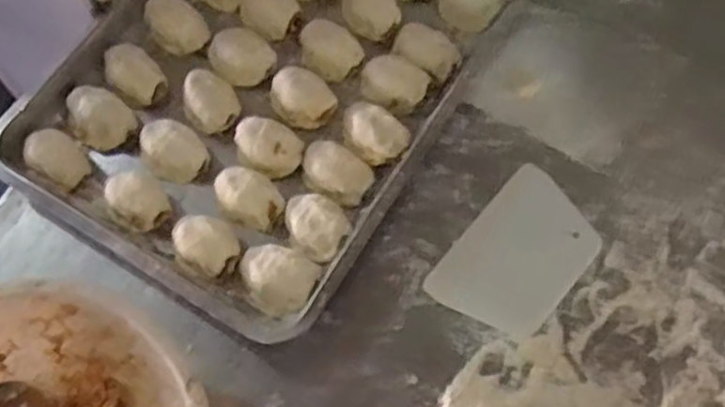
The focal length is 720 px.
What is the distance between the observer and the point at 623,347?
0.59 metres

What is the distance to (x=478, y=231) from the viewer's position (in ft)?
2.06

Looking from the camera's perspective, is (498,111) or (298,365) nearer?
(298,365)

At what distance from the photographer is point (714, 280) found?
1.985 ft

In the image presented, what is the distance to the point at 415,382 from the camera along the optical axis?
1.905ft

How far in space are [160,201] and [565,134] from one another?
0.37 metres

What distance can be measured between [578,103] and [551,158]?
6.2cm

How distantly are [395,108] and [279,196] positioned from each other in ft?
0.45

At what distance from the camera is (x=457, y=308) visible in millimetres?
601

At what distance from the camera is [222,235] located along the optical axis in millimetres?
593

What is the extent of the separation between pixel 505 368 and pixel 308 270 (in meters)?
0.18

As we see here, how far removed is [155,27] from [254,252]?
0.824 feet

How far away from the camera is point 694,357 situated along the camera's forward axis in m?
0.58

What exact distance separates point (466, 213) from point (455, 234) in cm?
2.2

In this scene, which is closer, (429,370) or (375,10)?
(429,370)

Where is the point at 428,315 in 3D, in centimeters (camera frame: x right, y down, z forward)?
(5.5, 9.3, 59.8)

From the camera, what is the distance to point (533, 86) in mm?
674

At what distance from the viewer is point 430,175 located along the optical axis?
0.65 meters

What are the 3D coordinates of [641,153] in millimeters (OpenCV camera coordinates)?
(250, -45, 648)

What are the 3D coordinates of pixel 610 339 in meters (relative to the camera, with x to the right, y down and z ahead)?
(0.202, 0.111, 0.589)
